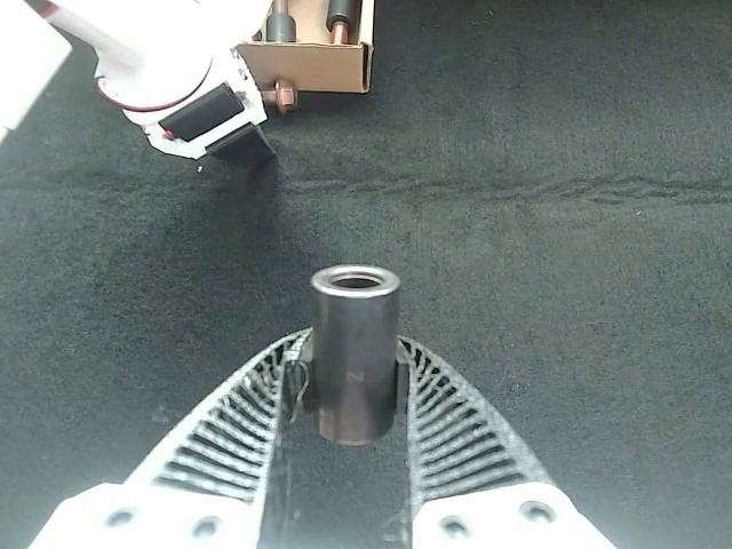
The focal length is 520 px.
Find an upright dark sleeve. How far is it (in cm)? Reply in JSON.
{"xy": [356, 349], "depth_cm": 11.3}
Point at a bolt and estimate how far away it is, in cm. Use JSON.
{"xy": [283, 100], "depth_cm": 29.6}
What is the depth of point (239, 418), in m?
0.100
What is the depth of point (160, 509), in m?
0.076
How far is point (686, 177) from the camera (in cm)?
29.9
